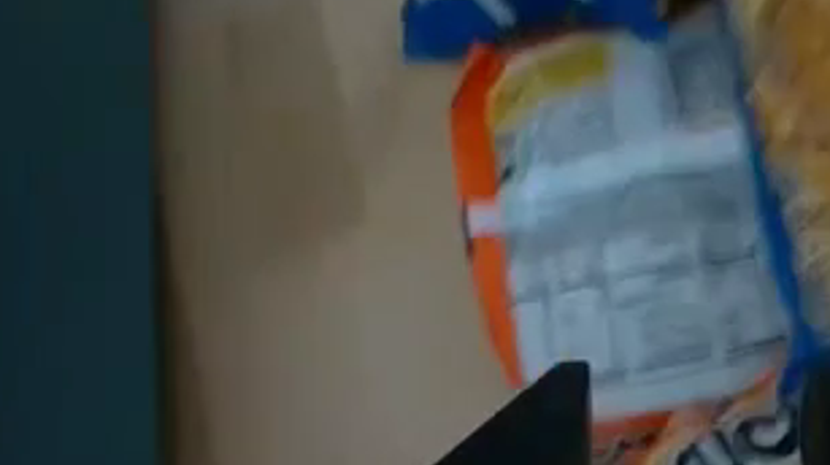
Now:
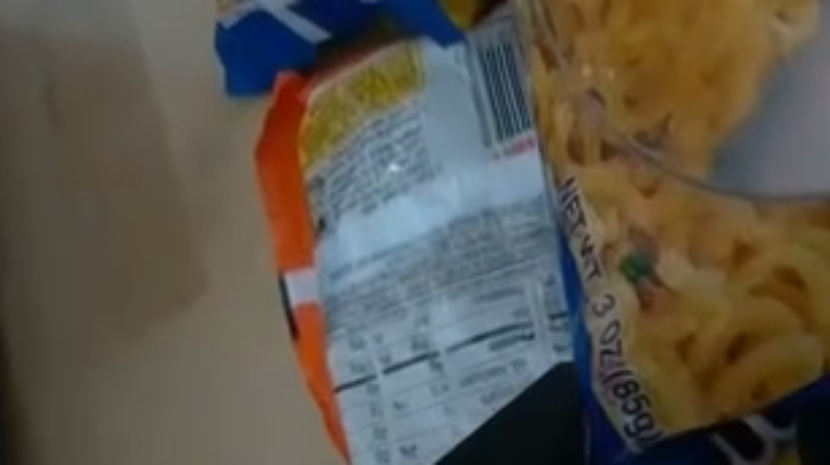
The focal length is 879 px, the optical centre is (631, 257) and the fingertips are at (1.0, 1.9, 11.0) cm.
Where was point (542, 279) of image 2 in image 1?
[702, 232]
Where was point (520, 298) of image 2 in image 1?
[683, 245]
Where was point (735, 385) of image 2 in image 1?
out of view
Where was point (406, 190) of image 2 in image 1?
[593, 152]
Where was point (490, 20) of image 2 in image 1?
[676, 29]
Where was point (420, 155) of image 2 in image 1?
[608, 126]
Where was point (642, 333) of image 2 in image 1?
out of view
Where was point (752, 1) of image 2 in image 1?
out of view
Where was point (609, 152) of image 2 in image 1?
[823, 147]
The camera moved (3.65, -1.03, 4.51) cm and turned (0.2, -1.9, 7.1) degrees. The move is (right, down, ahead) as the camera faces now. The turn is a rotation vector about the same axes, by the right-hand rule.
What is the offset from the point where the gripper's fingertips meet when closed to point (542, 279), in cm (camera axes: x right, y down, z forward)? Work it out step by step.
Same point in image 1: (702, 232)
Lens distortion: small
Corrected for the turn = (702, 232) rotated by (-0.2, 1.9, -7.1) degrees = (728, 225)
Disparity in x = 728 − 542 = 186 px
Pixels from centre = 728 − 631 = 97 px
Depth = (focal length × move right − pixels from centre × move ahead) ÷ disparity = (879 × 3.65 − 97 × 4.51) ÷ 186 = (3208.35 − 437.47) ÷ 186 = 2770.88 ÷ 186 = 14.9 cm
Right of the camera = (x − centre x) × depth ÷ focal length = (542 − 631) × 14.9 ÷ 879 = -1.5 cm
Down from the camera = (y − centre y) × depth ÷ focal length = (279 − 257) × 14.9 ÷ 879 = 0.4 cm
From the fingertips = (right, down, depth) − fingertips = (-1.5, 0.4, 14.9) − (1.0, 1.9, 11.0) = (-2.5, -1.5, 3.9) cm
Is that point where the fingertips would close? no
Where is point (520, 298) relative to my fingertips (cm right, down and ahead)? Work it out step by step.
Same point in image 1: (683, 245)
Lens distortion: small
Corrected for the turn = (683, 245) rotated by (-0.2, 1.9, -7.1) degrees = (711, 240)
Disparity in x = 711 − 520 = 191 px
Pixels from centre = 711 − 631 = 80 px
Depth = (focal length × move right − pixels from centre × move ahead) ÷ disparity = (879 × 3.65 − 80 × 4.51) ÷ 191 = (3208.35 − 360.8) ÷ 191 = 2847.55 ÷ 191 = 14.9 cm
Right of the camera = (x − centre x) × depth ÷ focal length = (520 − 631) × 14.9 ÷ 879 = -1.9 cm
Down from the camera = (y − centre y) × depth ÷ focal length = (298 − 257) × 14.9 ÷ 879 = 0.7 cm
From the fingertips = (right, down, depth) − fingertips = (-1.9, 0.7, 14.9) − (1.0, 1.9, 11.0) = (-2.9, -1.2, 3.9) cm
Is that point where the fingertips would close? no
